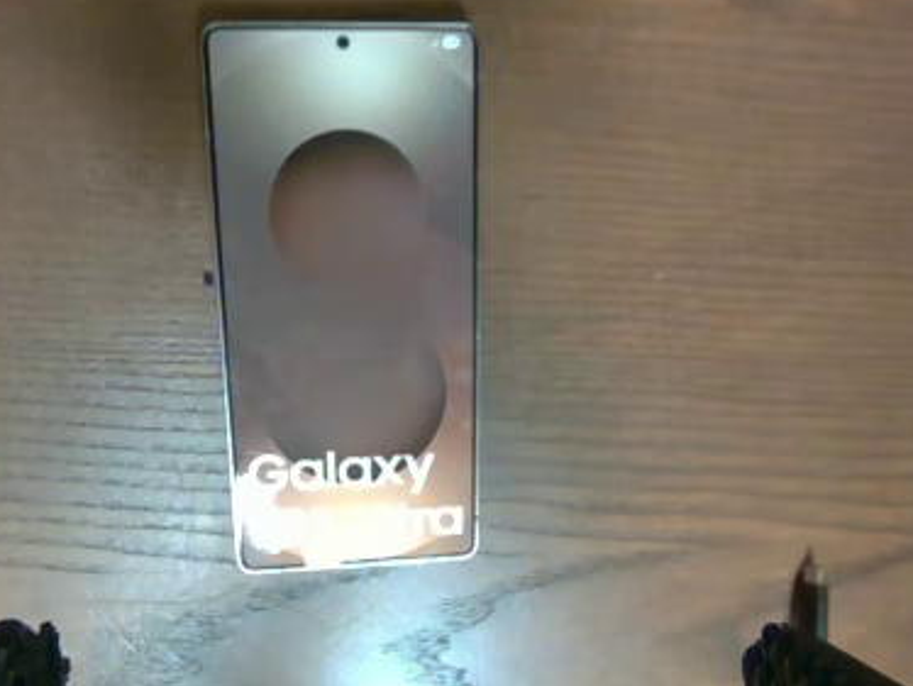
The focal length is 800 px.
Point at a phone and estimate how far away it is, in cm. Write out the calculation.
Position in the image: (345, 294)
Endpoints: (339, 22), (343, 564)
Apparent size = √((343 − 339)² + (564 − 22)²) = 542 px
Actual size ≈ 16.2 cm
Depth = focal length × actual size ÷ apparent size = 800 × 16.2 ÷ 542 = 23.9 cm
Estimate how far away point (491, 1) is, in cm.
23.2
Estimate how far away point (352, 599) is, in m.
0.270
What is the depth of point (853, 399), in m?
0.282
